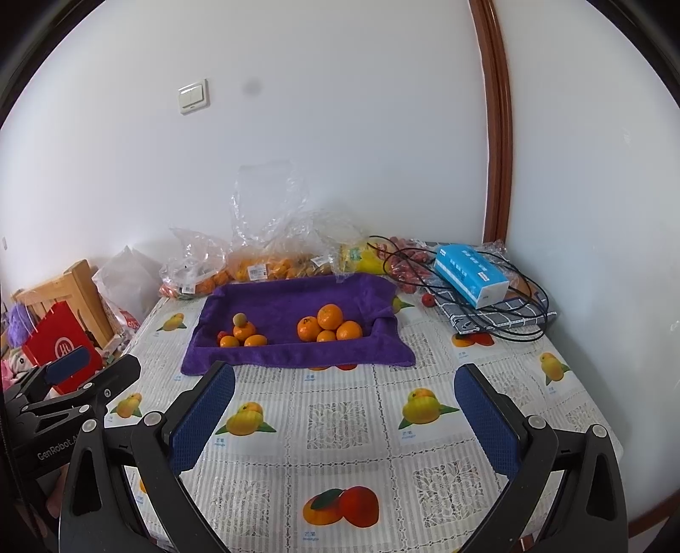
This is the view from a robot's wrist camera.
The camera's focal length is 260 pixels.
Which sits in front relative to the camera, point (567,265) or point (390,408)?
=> It looks like point (390,408) is nearer.
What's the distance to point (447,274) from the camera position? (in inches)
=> Roughly 20.9 in from the viewpoint.
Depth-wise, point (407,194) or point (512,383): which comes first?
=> Should be point (512,383).
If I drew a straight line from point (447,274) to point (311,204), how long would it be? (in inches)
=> Just about 15.1 in.
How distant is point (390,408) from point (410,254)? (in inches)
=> It's about 15.0 in.
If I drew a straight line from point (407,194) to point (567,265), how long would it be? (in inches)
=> Around 17.5 in, point to point.
